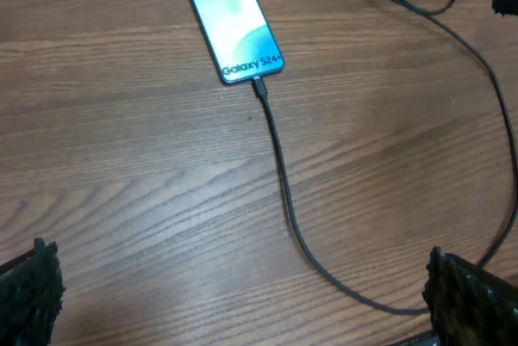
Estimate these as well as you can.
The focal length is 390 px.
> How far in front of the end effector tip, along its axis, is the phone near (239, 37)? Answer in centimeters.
36.5 cm
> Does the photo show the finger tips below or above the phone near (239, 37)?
Below
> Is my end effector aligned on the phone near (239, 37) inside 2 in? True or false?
True
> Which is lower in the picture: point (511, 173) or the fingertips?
The fingertips
